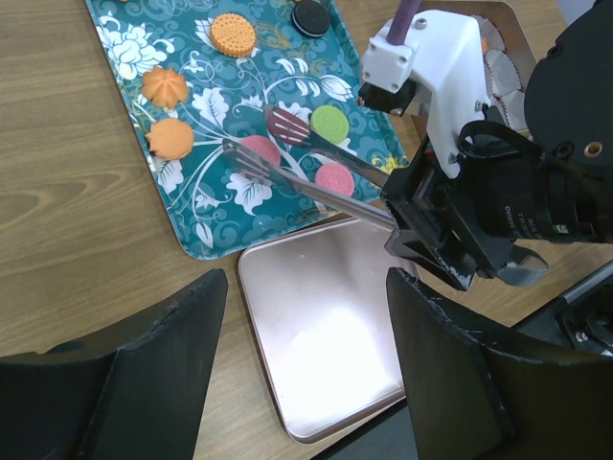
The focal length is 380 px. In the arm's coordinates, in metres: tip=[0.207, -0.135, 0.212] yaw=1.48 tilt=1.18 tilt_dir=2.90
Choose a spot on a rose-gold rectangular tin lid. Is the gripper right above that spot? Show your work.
Rose-gold rectangular tin lid: at (313, 282)
Going straight down, the gripper lands at: (231, 310)
Offset right in the image ≈ 0.080 m
Offset up in the image ≈ 0.029 m
Image right, in the arm's axes = (cos(yaw), sin(yaw)) = (cos(1.48), sin(1.48)) = (0.091, 0.996)
Image up, in the arm's axes = (-sin(yaw), cos(yaw)) = (-0.996, 0.091)
Move = offset right × image right + offset up × image up = 0.080 × (0.091, 0.996) + 0.029 × (-0.996, 0.091) = (-0.022, 0.082) m
Goal = tip + move = (0.207, -0.135) + (-0.022, 0.082) = (0.185, -0.053) m
Distance to move = √((-0.022)² + 0.082²) = 0.085 m
Lined up (within 0.02 m)? 0.085 ≥ 0.02, so no
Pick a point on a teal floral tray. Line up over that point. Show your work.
Teal floral tray: at (222, 213)
Going straight down, the gripper lands at: (231, 310)
Offset right in the image ≈ -0.013 m
Offset up in the image ≈ 0.089 m
Image right, in the arm's axes = (cos(yaw), sin(yaw)) = (cos(1.48), sin(1.48)) = (0.091, 0.996)
Image up, in the arm's axes = (-sin(yaw), cos(yaw)) = (-0.996, 0.091)
Move = offset right × image right + offset up × image up = -0.013 × (0.091, 0.996) + 0.089 × (-0.996, 0.091) = (-0.090, -0.005) m
Goal = tip + move = (0.207, -0.135) + (-0.090, -0.005) = (0.117, -0.140) m
Distance to move = √((-0.090)² + (-0.005)²) = 0.090 m
Lined up already (within 0.02 m)? 0.090 ≥ 0.02, so no
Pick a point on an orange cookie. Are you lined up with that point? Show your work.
Orange cookie: at (233, 34)
Going straight down, the gripper lands at: (231, 310)
Offset right in the image ≈ -0.016 m
Offset up in the image ≈ 0.281 m
Image right, in the arm's axes = (cos(yaw), sin(yaw)) = (cos(1.48), sin(1.48)) = (0.091, 0.996)
Image up, in the arm's axes = (-sin(yaw), cos(yaw)) = (-0.996, 0.091)
Move = offset right × image right + offset up × image up = -0.016 × (0.091, 0.996) + 0.281 × (-0.996, 0.091) = (-0.281, 0.010) m
Goal = tip + move = (0.207, -0.135) + (-0.281, 0.010) = (-0.074, -0.125) m
Distance to move = √((-0.281)² + 0.010²) = 0.281 m
Lined up (within 0.02 m)? 0.281 ≥ 0.02, so no
